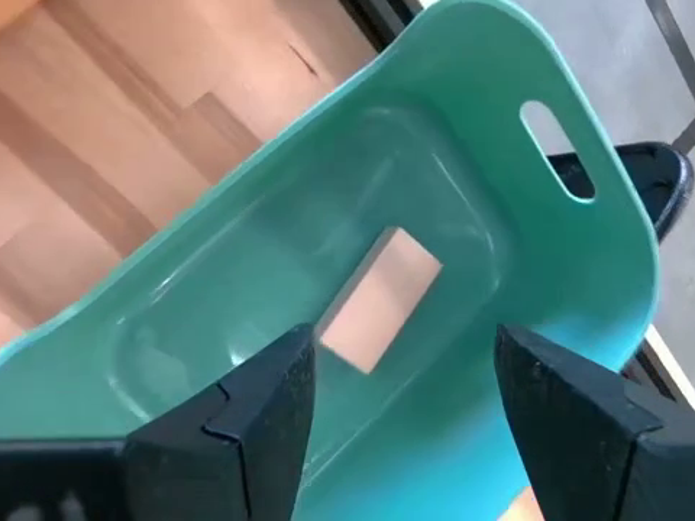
Please tell me the depth of the surface at (167,261) as seen from the camera.
Options: 10.9 centimeters | 18.6 centimeters
Answer: 18.6 centimeters
Where along the depth axis is the surface at (144,387), counting from the camera?
Options: 19.1 centimeters | 10.3 centimeters
Answer: 19.1 centimeters
Taking depth into account, what's the distance between the surface at (605,307) and the surface at (131,226)?
Options: 69.6 centimeters | 30.0 centimeters | 19.7 centimeters | 45.7 centimeters
Answer: 19.7 centimeters
What's the distance between the surface at (36,31) and the surface at (22,57)?
Answer: 1.1 centimeters
How far from the camera would you say the surface at (36,31) is?
Options: 4.1 centimeters | 8.4 centimeters | 17.2 centimeters | 2.0 centimeters
Answer: 17.2 centimeters
Please compute the straight-line distance between the surface at (159,191) and the surface at (167,261).
Options: 12.7 centimeters | 26.7 centimeters | 6.0 centimeters | 2.9 centimeters
Answer: 2.9 centimeters
